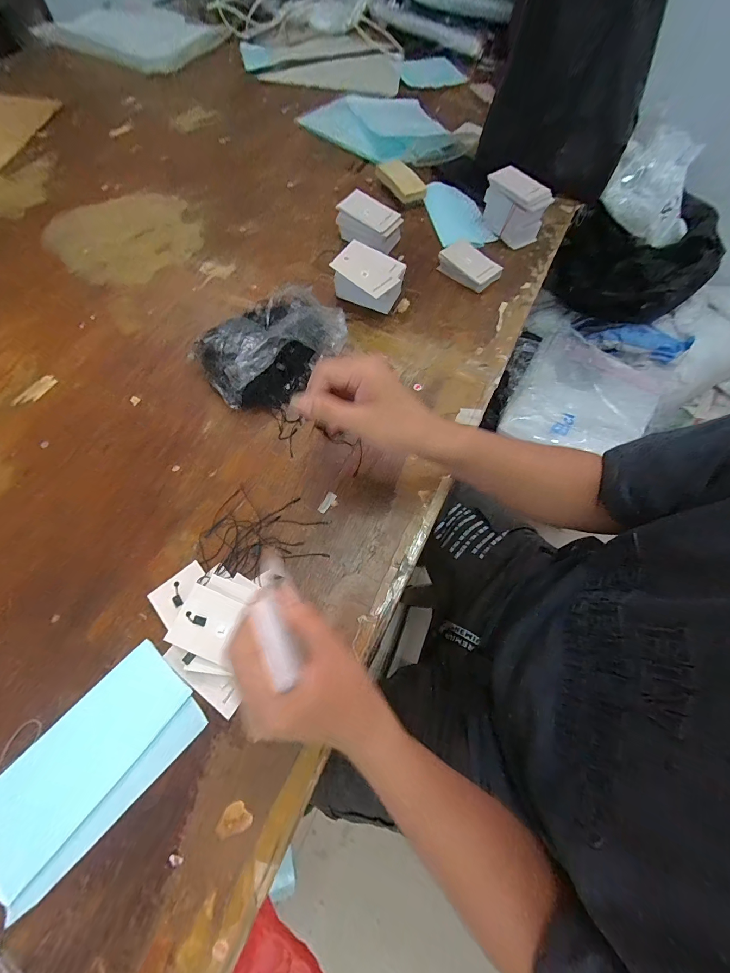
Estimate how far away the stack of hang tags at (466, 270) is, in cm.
52.8
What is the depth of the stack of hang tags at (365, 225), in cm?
54.0
